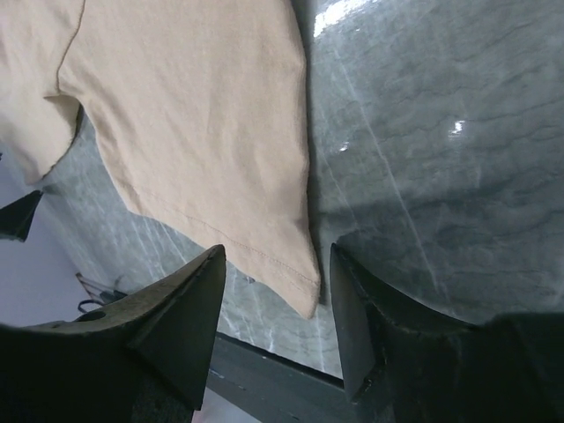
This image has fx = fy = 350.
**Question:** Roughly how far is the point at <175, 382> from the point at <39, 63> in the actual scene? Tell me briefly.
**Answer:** 11.2in

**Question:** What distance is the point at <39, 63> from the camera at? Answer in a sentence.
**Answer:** It's roughly 10.2in from the lens.

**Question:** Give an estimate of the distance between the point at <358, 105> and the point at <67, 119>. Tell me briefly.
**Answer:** 10.5in or so.

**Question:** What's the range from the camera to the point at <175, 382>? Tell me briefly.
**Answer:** Maybe 3.3in.

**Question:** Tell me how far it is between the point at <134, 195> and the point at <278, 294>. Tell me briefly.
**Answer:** ~5.3in

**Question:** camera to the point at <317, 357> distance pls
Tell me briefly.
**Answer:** Looks like 8.4in.

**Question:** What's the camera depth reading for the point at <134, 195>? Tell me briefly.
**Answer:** Around 10.1in.

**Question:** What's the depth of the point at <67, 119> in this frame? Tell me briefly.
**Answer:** 10.9in or so.

